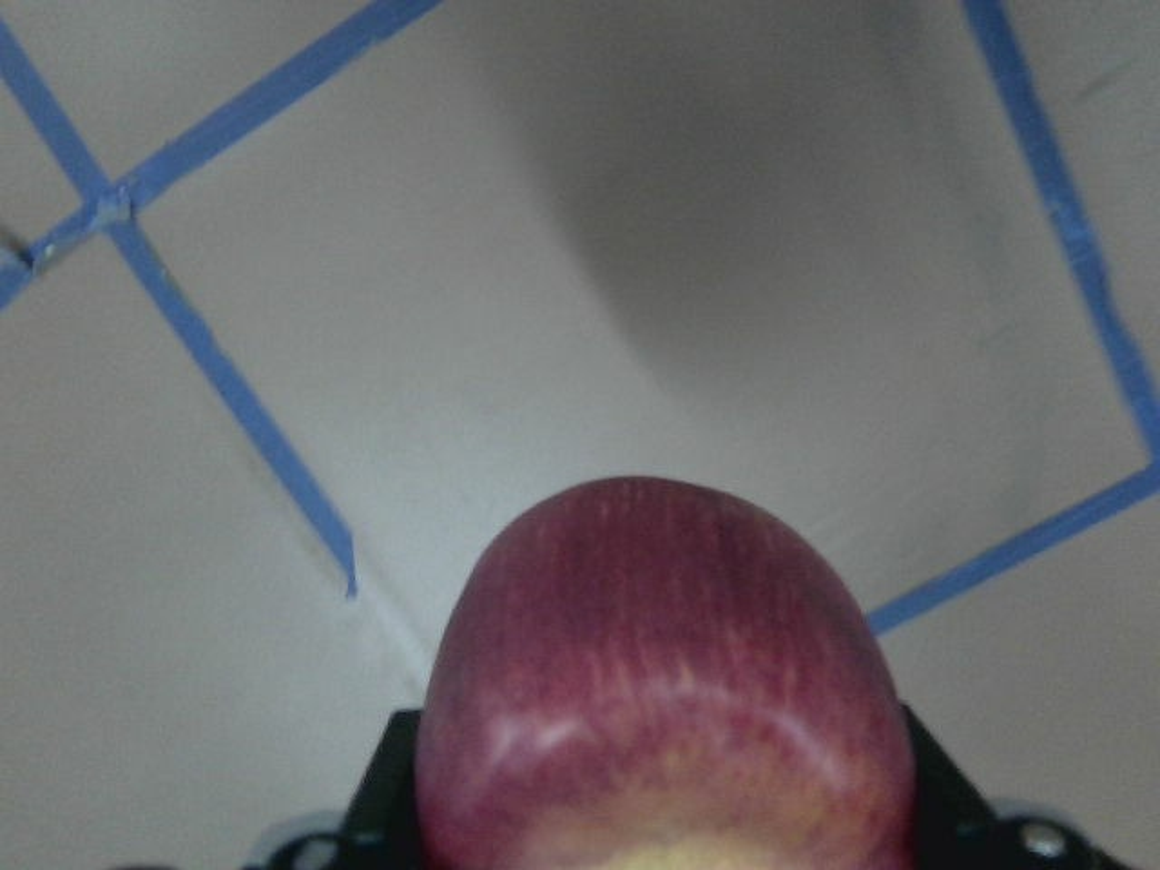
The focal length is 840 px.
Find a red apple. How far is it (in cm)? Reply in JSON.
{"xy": [662, 689], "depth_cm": 12.2}
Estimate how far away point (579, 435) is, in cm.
26.8
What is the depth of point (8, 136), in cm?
24.3
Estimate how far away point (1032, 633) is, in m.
0.286
